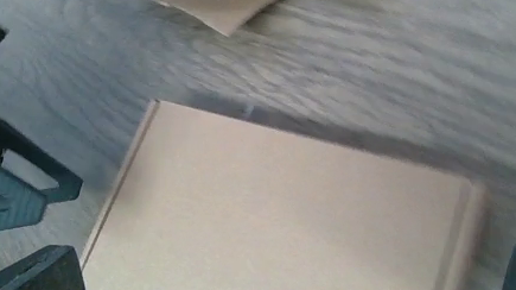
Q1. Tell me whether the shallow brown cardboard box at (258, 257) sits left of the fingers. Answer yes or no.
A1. Yes

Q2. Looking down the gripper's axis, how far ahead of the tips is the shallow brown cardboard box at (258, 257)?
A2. 9.6 centimetres

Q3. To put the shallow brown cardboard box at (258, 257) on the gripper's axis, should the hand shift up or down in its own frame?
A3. Down

